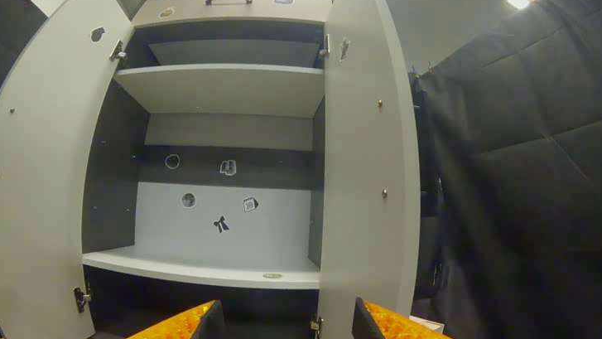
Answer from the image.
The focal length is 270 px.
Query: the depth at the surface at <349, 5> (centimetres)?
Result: ~33.9 cm
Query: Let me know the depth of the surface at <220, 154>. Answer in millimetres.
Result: ~693 mm
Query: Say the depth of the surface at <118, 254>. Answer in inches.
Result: ~17.3 in
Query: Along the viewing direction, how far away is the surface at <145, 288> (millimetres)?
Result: ~569 mm
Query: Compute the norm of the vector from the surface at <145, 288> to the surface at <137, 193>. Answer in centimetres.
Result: ~30.3 cm
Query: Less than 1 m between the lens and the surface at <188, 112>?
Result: Yes
